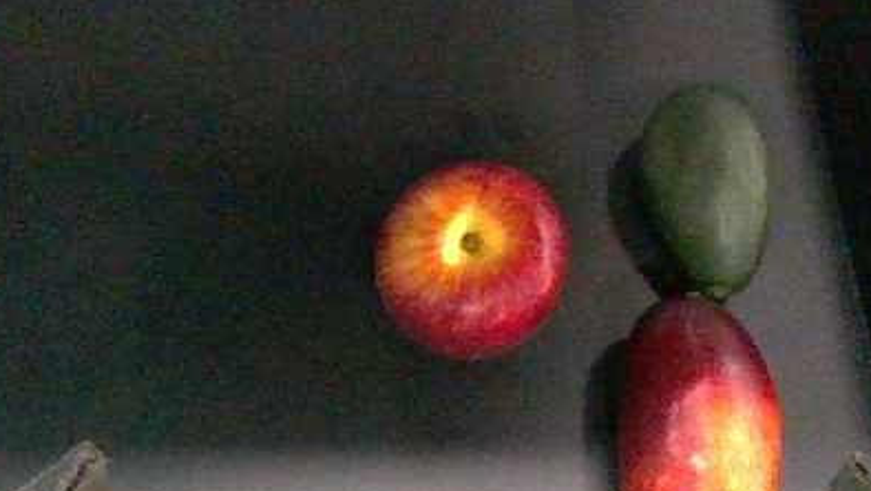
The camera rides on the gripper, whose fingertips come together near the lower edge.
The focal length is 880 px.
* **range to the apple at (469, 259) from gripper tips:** 0.25 m
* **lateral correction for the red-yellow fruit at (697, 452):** right
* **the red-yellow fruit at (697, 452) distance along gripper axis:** 0.18 m
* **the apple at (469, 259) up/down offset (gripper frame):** down by 0.10 m
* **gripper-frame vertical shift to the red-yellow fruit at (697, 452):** down by 0.15 m
